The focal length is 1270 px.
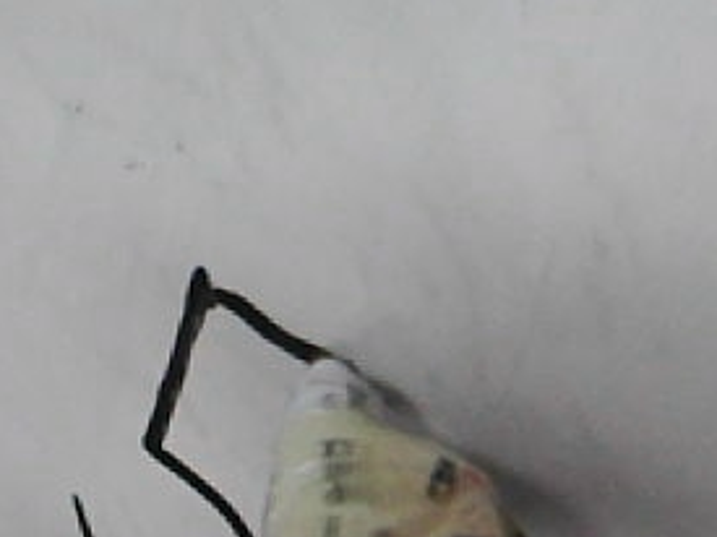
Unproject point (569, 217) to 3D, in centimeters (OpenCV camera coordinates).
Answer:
(2.8, -0.7, 17.2)

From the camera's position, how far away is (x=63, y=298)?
24.0 centimetres

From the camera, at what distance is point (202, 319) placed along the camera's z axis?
0.219 m

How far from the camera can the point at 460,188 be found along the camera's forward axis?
18.2cm

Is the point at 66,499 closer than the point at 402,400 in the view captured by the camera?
No

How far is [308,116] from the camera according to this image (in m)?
0.196

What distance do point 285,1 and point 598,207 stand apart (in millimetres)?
59

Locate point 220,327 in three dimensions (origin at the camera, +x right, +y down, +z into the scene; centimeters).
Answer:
(-2.4, 1.0, 21.7)

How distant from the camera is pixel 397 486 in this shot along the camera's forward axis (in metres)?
0.112

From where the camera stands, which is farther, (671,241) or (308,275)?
(308,275)

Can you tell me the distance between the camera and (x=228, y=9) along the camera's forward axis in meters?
0.202

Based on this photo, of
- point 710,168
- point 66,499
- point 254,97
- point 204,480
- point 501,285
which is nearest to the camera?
point 710,168

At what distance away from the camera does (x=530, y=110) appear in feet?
0.566

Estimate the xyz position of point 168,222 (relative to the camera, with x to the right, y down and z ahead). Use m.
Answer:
(-0.033, -0.008, 0.219)

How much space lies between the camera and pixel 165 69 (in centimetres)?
21.3

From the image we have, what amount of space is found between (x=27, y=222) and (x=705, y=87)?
136mm

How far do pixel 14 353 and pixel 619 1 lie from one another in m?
0.144

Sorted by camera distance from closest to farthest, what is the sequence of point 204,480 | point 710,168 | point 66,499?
point 710,168 < point 204,480 < point 66,499

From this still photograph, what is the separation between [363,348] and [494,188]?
36mm

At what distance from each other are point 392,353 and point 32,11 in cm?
9.3

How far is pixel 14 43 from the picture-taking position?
234 millimetres

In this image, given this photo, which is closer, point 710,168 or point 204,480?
point 710,168

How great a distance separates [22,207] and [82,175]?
1.9 centimetres
